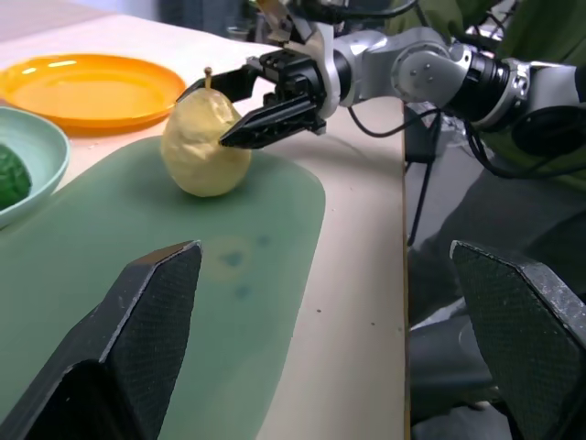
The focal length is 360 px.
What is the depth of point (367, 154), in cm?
42.5
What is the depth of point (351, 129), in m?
0.469
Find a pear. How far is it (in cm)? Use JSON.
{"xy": [206, 169], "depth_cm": 29.2}
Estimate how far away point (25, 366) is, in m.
0.182
